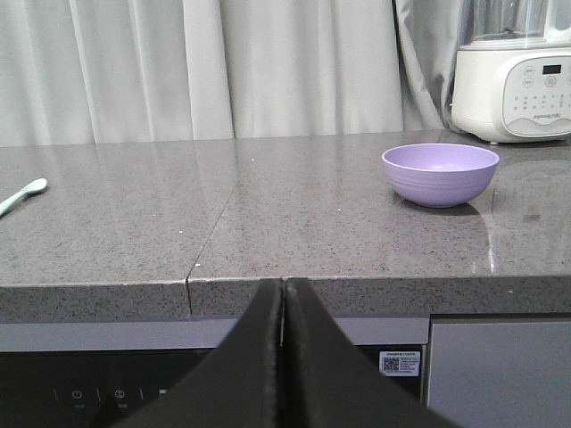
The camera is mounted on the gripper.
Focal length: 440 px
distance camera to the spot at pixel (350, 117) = 101 cm
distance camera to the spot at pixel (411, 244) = 46 cm
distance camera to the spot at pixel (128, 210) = 60 cm
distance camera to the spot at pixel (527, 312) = 42 cm
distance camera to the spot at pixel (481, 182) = 50 cm
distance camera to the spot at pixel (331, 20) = 96 cm
